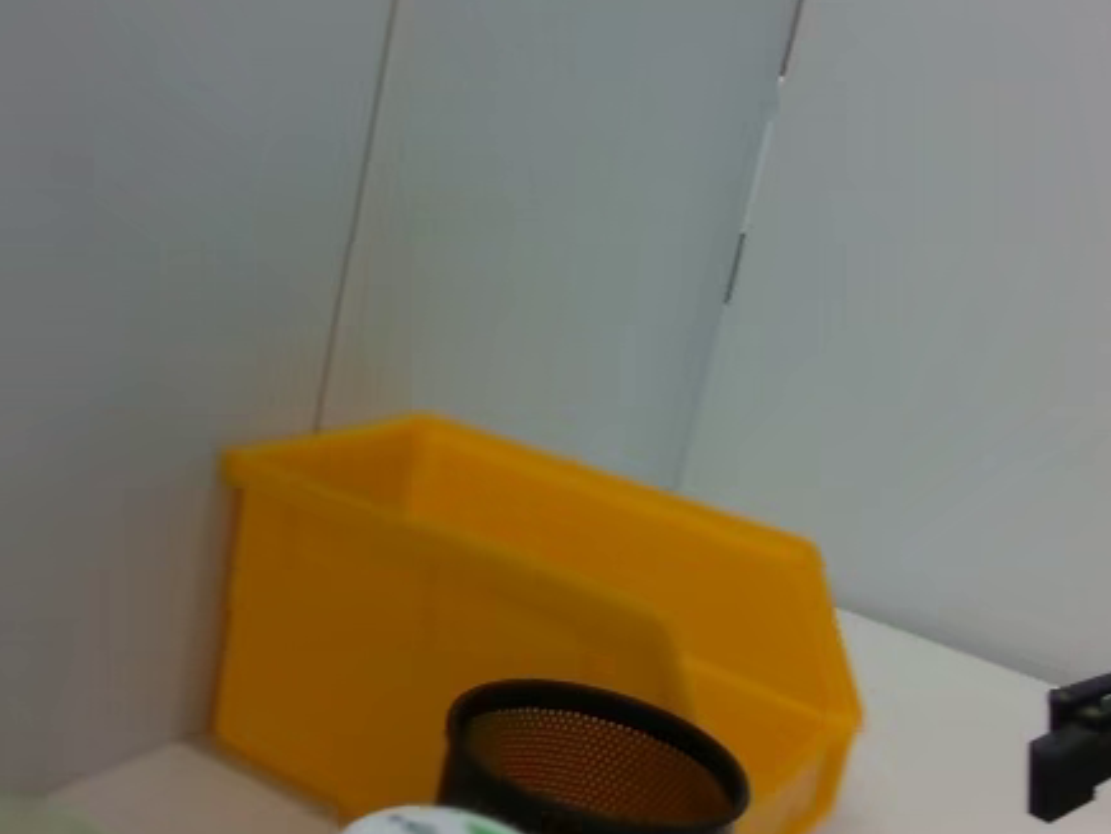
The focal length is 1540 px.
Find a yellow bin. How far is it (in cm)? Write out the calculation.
Pixel: (423, 560)
Opposite edges: (232, 579), (854, 730)
Size in pixels = √((854 - 232)² + (730 - 579)²) = 640 px
Real size ≈ 23.7 cm
Distance = focal length · real size / size in pixels = 1540 · 23.7 / 640 = 57.0 cm
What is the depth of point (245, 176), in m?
0.546
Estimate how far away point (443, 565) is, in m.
0.523
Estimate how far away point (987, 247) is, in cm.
86.3
